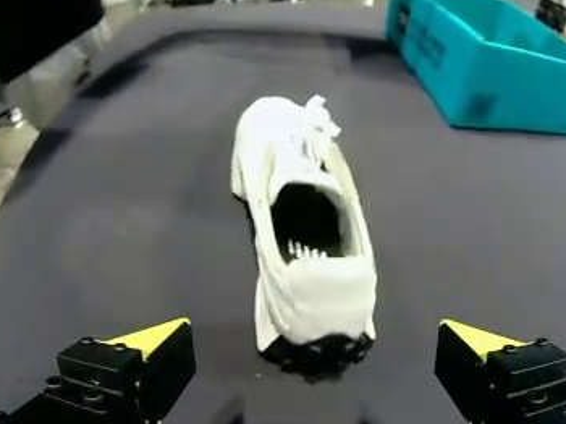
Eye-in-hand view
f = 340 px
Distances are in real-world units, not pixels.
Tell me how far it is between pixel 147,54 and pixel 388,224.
572 mm.
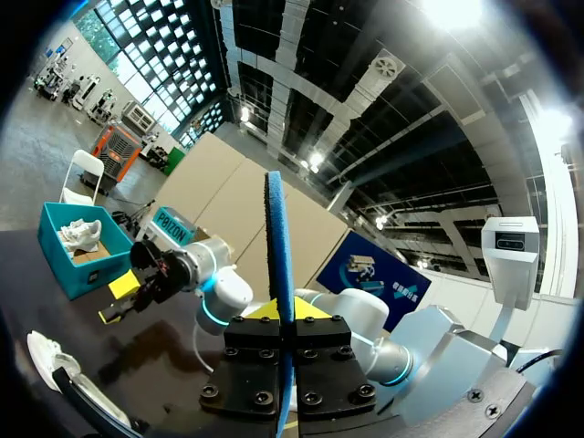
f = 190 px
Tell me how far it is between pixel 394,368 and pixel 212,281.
497 mm.
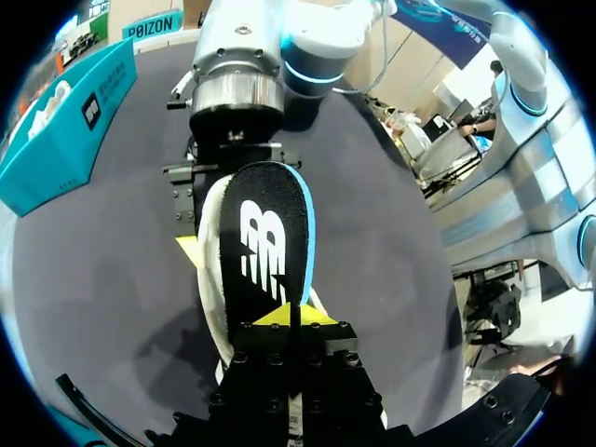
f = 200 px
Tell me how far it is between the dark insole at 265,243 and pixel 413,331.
295 mm.
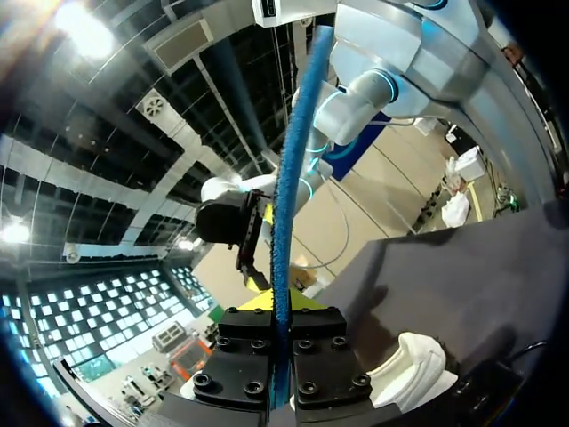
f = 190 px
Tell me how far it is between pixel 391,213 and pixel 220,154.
7126 mm.
